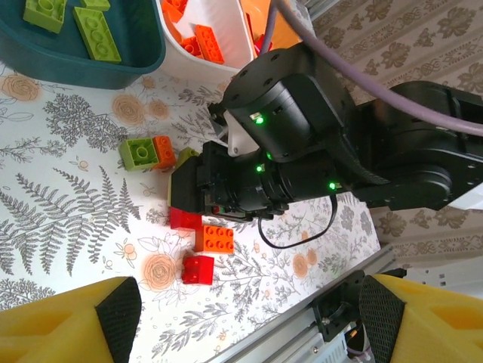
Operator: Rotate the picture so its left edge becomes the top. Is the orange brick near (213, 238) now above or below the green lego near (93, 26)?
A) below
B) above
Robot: A
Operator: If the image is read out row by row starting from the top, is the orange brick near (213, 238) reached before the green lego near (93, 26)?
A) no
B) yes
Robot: A
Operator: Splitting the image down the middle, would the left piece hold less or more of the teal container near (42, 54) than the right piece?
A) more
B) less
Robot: A
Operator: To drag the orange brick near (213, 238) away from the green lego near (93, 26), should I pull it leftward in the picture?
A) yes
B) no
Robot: B
